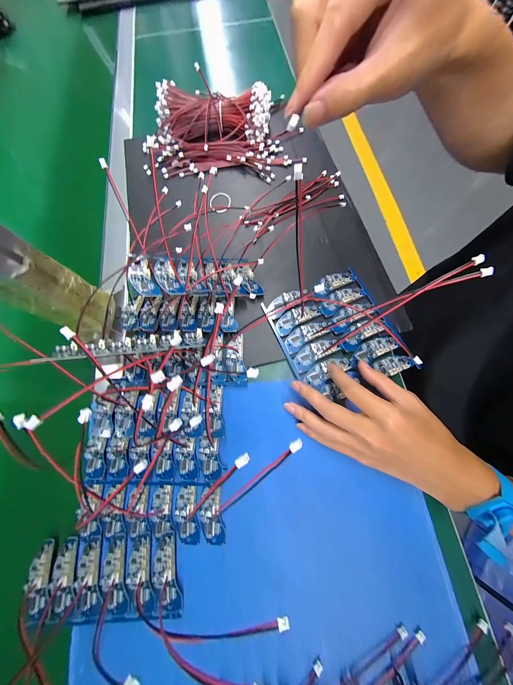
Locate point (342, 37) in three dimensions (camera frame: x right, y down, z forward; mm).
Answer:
(47, -167, 119)

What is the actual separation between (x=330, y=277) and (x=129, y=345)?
0.890 ft

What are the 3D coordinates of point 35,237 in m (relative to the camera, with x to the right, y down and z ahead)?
(-0.842, -0.400, 0.826)

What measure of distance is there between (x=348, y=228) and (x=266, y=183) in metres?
0.163

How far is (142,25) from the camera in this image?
1.980ft

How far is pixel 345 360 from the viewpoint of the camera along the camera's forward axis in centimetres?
26.5

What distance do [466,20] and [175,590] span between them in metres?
0.496

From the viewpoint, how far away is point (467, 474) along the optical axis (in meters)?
0.190

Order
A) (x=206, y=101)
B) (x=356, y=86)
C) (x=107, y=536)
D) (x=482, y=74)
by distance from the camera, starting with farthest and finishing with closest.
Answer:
(x=206, y=101)
(x=107, y=536)
(x=482, y=74)
(x=356, y=86)

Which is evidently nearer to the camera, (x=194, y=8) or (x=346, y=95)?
(x=346, y=95)

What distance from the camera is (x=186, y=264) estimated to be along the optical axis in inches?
10.93

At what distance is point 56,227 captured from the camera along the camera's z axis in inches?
33.65

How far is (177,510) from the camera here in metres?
0.225

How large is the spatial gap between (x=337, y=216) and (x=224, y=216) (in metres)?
0.185

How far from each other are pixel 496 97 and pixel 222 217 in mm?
324

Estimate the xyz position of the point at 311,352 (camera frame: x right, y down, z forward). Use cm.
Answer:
(6.9, 1.3, 27.1)

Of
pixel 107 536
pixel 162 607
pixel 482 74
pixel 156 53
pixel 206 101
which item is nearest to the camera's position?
pixel 482 74

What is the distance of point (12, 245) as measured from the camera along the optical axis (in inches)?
6.85

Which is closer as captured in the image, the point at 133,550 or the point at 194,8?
the point at 133,550

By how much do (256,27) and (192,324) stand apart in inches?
31.45

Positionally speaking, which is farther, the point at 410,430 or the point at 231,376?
the point at 231,376

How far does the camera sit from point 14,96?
2.133 ft

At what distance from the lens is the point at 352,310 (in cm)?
28.5
